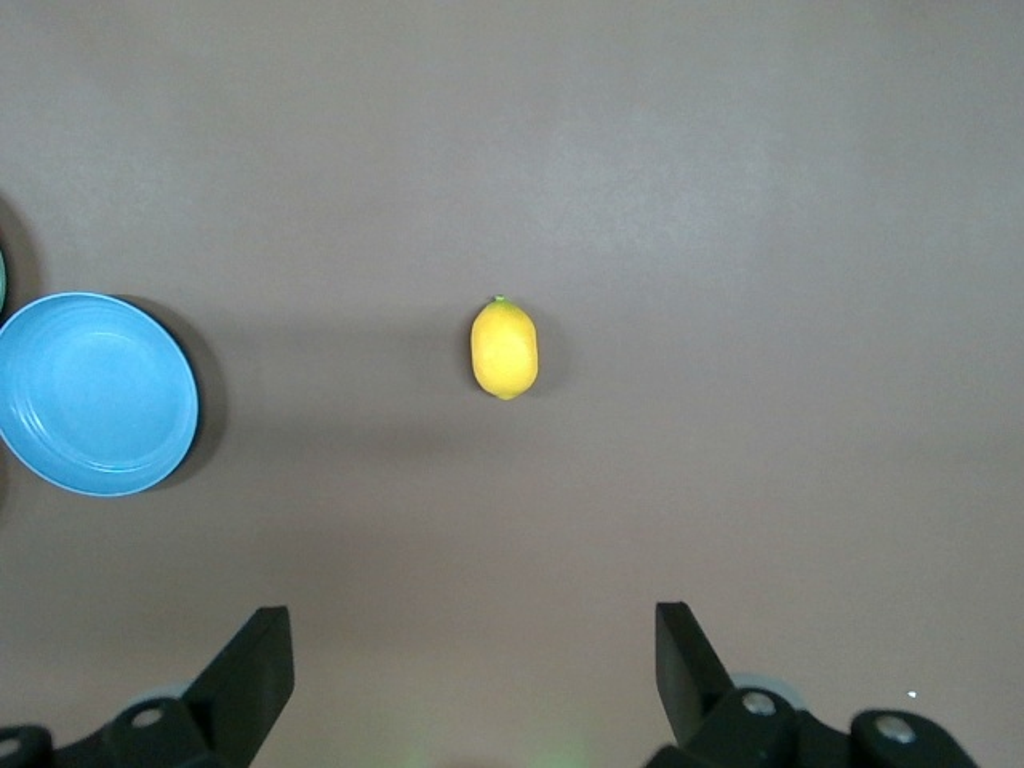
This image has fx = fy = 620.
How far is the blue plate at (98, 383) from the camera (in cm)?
60.1
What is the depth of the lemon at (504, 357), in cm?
54.8
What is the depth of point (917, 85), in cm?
54.0
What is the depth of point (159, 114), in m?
0.549
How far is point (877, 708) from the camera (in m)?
0.664
